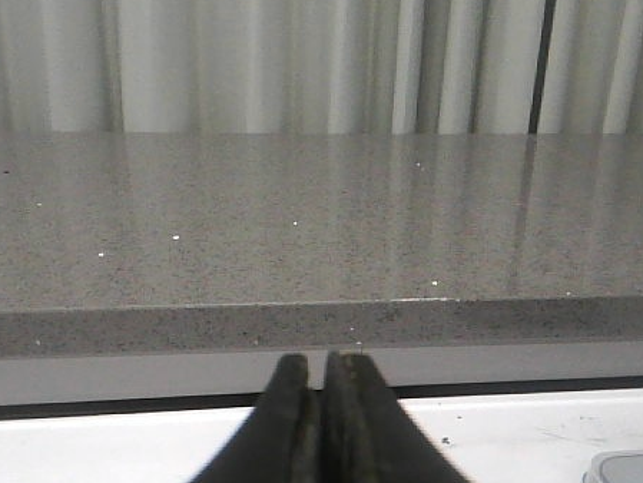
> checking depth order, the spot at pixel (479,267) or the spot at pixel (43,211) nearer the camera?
The spot at pixel (479,267), by the look of it.
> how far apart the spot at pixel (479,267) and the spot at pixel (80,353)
Best guess: 347 mm.
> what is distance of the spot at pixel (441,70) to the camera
It's roughly 1168 mm from the lens.
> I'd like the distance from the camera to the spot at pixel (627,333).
Roughly 599 mm.
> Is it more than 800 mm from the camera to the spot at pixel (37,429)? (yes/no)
no
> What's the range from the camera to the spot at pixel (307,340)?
Maybe 572 mm.
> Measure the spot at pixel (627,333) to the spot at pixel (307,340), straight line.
It comes to 274 mm.
